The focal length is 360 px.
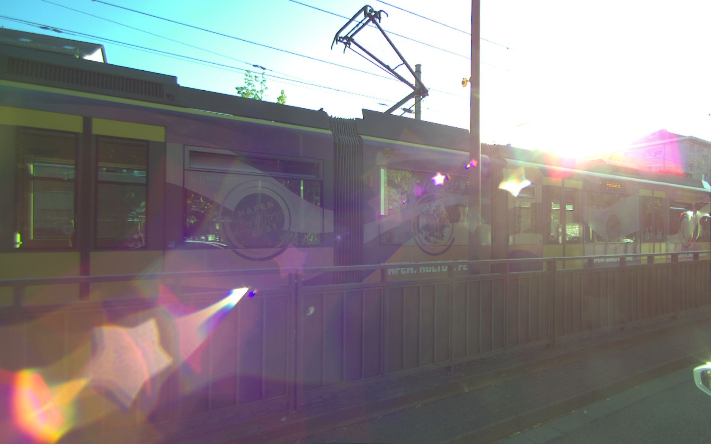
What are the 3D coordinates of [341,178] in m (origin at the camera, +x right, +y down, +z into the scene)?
(-0.26, -0.68, 5.62)

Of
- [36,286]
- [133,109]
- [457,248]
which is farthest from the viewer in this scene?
[457,248]

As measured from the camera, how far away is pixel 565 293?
160 inches

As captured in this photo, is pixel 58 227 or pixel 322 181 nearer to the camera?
pixel 58 227

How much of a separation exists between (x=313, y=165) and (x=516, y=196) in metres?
4.53

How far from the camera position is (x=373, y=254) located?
5853 millimetres

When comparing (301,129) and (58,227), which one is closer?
(58,227)

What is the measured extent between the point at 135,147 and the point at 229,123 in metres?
1.13

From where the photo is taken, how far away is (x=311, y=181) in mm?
5404

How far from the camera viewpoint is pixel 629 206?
1105 centimetres

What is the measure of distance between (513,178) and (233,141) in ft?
18.5

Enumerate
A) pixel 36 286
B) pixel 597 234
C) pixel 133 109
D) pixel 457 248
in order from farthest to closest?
pixel 597 234 → pixel 457 248 → pixel 133 109 → pixel 36 286

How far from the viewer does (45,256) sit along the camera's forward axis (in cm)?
384

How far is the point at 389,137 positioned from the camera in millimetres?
6201

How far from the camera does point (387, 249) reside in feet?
19.7

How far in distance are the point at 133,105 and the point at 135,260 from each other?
1755 mm

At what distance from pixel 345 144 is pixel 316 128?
19.6 inches

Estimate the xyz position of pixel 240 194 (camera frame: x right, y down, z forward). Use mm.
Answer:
(-1570, -394, 4857)

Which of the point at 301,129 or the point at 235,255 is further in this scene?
the point at 301,129

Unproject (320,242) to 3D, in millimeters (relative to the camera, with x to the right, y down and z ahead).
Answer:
(-566, 260, 5452)

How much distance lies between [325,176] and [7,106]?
11.8ft

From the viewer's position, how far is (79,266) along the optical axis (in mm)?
3988

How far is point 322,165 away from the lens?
5478 millimetres
